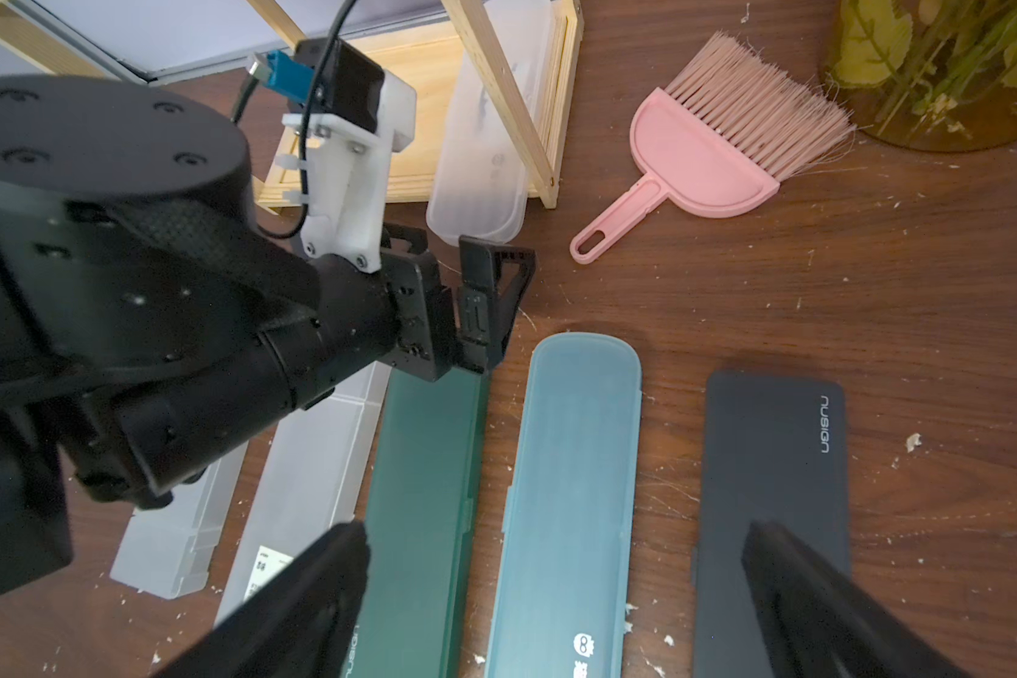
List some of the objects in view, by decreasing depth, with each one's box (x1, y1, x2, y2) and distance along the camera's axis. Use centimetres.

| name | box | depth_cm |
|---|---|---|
| clear plastic case | [215, 362, 391, 624] | 30.2 |
| pink brush | [571, 32, 853, 264] | 30.0 |
| green plastic case | [343, 369, 489, 678] | 26.6 |
| light blue pencil case | [485, 333, 641, 678] | 23.3 |
| black rectangular case | [693, 371, 850, 678] | 22.0 |

